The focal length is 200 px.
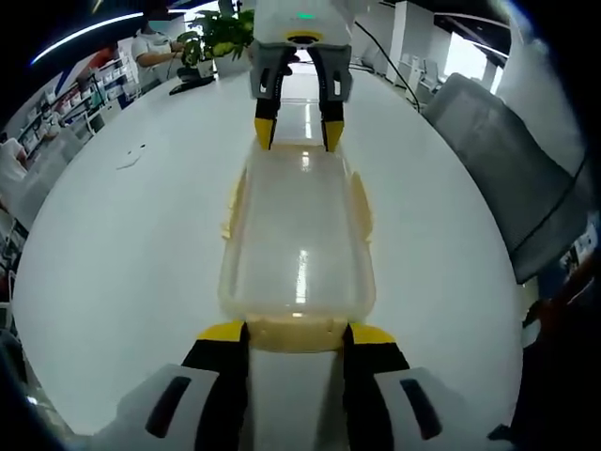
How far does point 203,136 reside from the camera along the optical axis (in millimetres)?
251

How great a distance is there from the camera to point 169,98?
0.442m

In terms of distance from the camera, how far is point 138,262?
142mm

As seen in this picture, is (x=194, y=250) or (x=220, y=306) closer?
(x=220, y=306)

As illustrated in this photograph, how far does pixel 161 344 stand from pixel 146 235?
107 mm

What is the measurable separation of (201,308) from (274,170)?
5.86 inches

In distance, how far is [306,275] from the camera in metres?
0.140

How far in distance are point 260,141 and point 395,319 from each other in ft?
0.684

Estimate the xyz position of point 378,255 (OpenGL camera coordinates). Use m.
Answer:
(0.067, -0.018, -0.151)

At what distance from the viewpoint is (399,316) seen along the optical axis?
0.406 ft

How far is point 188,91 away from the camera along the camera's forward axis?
452mm

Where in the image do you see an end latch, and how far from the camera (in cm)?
[298,334], 10.4 cm

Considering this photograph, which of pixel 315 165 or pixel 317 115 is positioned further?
pixel 317 115

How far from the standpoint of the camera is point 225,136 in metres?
0.247

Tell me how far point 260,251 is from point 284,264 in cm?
2.1

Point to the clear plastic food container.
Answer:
(297, 244)

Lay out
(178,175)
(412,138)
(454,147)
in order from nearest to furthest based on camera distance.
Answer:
(178,175) → (412,138) → (454,147)

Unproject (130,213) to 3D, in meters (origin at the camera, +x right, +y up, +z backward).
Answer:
(-0.195, 0.023, -0.173)

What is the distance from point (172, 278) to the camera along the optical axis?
136mm
